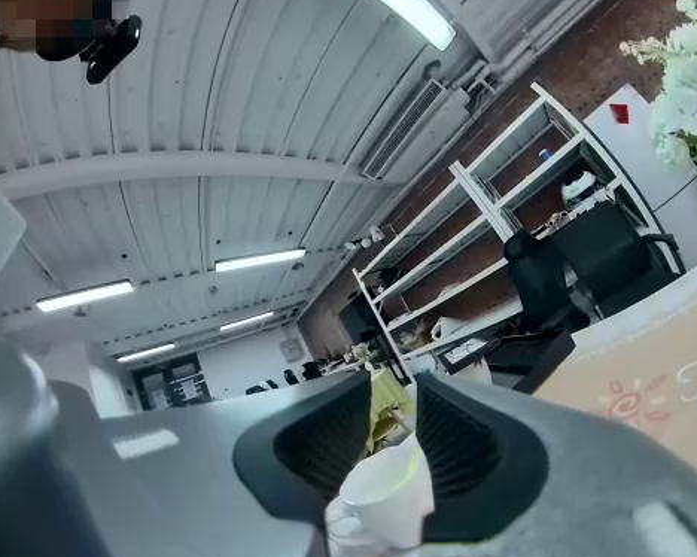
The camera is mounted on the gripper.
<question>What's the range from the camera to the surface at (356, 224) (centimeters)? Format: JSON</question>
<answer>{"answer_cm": 379.7}</answer>
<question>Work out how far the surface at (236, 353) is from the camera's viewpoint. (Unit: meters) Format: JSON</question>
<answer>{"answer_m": 4.992}</answer>
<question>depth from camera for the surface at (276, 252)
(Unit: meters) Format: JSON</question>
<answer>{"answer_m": 2.922}</answer>
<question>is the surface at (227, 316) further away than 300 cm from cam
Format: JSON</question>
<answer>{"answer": true}</answer>
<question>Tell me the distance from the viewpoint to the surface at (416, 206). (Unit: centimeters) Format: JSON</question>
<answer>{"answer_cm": 283.5}</answer>
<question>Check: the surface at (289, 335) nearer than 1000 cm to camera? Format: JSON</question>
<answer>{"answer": true}</answer>
